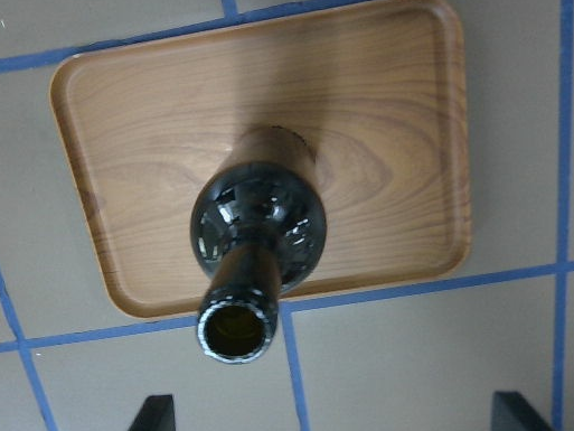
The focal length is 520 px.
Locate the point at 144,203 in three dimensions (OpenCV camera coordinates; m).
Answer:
(-0.117, -0.010, 0.429)

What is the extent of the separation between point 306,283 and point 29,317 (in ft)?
0.821

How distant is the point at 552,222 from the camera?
0.434 meters

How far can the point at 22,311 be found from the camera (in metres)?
0.464

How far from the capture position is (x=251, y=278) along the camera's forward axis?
7.59 inches

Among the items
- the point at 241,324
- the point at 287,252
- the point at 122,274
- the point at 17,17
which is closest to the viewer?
the point at 241,324

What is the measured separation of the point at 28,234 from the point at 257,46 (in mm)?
248

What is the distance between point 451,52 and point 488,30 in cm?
3.1

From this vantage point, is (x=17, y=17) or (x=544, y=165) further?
(x=544, y=165)

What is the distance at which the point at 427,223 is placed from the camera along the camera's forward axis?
43.2cm

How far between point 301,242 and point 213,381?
287 mm

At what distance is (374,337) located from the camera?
1.544 ft

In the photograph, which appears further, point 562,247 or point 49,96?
point 562,247

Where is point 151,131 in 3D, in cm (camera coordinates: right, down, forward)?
(-10.7, -6.6, 41.1)

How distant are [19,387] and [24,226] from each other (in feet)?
0.545

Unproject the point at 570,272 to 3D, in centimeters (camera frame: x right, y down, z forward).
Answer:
(24.6, 5.0, 44.9)

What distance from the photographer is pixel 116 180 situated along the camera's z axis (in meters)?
0.423

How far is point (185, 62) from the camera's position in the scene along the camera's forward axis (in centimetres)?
39.3

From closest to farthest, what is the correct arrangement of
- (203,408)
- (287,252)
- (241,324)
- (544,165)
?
(241,324) → (287,252) → (544,165) → (203,408)

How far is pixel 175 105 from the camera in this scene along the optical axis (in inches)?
15.91

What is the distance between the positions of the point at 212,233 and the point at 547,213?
31.1cm

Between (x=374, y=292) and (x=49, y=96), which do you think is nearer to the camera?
(x=49, y=96)

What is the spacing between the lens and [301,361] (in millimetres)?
479
